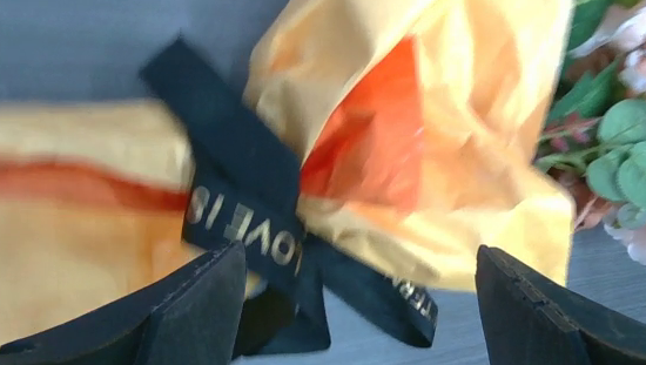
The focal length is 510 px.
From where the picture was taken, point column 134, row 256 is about 19.6 centimeters away.
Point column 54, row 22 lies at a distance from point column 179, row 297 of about 19.4 centimeters.
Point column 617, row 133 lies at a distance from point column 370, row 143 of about 16.1 centimeters.
